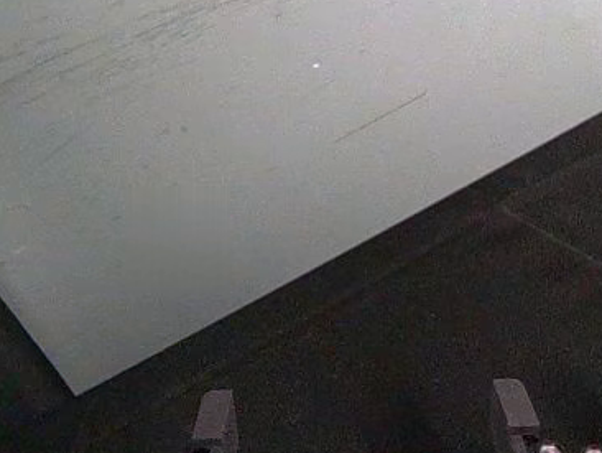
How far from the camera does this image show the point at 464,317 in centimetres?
35.4

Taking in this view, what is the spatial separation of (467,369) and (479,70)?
52.5 cm

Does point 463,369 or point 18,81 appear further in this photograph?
point 18,81

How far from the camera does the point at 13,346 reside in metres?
0.684

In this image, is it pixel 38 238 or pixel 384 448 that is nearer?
pixel 384 448

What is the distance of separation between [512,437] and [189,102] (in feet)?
1.882

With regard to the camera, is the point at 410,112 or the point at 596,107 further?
the point at 596,107

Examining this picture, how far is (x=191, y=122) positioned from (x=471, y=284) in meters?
0.411

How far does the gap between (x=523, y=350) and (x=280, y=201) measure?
467mm

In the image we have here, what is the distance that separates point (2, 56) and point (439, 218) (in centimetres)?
44.6

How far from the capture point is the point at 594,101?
82.9cm

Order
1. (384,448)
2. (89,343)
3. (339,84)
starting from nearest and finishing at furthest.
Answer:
(384,448), (339,84), (89,343)

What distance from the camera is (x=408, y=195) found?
0.804 meters

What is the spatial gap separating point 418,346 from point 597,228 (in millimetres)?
126

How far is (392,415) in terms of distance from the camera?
321 millimetres

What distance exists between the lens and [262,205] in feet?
2.474

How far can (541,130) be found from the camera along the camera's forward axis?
0.823 metres

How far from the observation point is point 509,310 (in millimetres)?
344

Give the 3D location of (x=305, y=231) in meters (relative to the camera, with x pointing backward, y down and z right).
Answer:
(-0.784, 0.005, 0.006)

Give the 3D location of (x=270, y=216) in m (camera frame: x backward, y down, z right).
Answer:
(-0.763, -0.013, -0.035)

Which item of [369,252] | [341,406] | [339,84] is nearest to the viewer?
[341,406]

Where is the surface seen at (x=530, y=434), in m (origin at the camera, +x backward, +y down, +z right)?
(-0.166, 0.052, 0.058)

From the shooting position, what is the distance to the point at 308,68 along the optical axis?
702 mm
